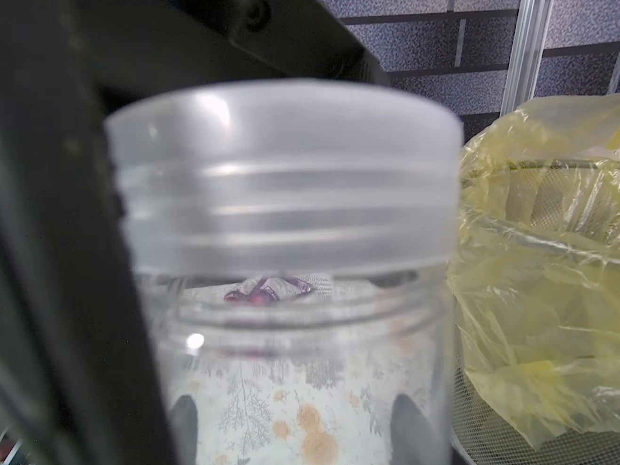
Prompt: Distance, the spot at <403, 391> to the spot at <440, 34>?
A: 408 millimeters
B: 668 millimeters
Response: B

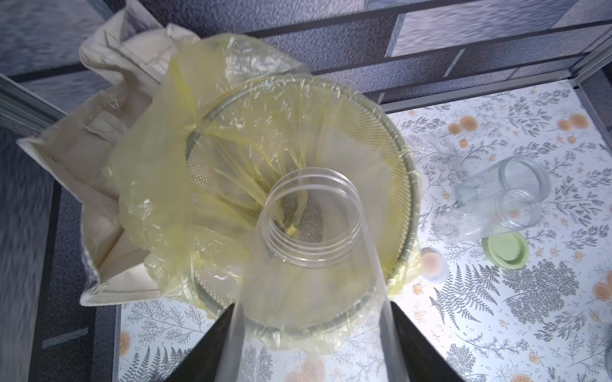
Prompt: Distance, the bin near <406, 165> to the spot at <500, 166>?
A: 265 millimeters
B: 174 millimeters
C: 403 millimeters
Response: A

